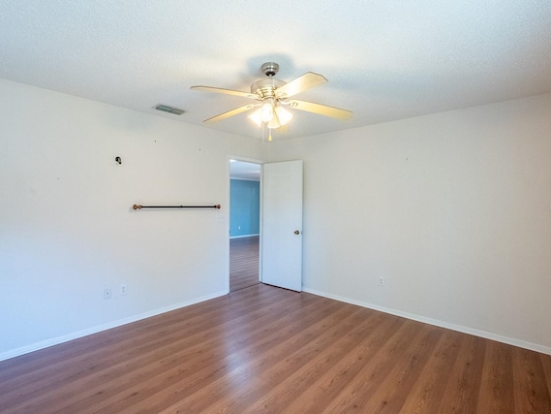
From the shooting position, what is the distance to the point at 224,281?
427 centimetres

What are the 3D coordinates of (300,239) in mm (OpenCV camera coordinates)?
(384, 505, 4450)

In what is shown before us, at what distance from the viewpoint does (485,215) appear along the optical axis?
2.99 m

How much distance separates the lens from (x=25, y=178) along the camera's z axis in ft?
8.42

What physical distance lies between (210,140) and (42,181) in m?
2.00

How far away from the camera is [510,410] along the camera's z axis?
6.37ft

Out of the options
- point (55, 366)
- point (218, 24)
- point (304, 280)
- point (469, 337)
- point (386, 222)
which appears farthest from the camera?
point (304, 280)

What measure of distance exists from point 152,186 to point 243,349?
210 centimetres

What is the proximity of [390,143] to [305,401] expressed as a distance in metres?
2.96

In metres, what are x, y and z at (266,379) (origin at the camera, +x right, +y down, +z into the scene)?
(-0.07, 1.32, 2.23)

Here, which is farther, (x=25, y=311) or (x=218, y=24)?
(x=25, y=311)

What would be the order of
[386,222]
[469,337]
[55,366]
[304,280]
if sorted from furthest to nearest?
[304,280]
[386,222]
[469,337]
[55,366]

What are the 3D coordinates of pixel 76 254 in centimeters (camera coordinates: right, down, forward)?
(-198, 47, 286)

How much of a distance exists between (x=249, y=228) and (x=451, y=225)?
28.1 ft

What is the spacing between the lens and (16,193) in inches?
99.4

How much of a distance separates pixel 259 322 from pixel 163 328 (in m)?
1.04

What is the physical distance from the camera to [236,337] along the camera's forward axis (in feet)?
9.58

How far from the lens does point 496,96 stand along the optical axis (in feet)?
9.04

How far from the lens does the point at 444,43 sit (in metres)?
1.86

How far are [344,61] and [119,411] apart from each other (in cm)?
281

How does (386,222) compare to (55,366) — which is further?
(386,222)

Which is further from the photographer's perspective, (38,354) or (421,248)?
(421,248)

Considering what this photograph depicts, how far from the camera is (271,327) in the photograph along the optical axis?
3.18 m
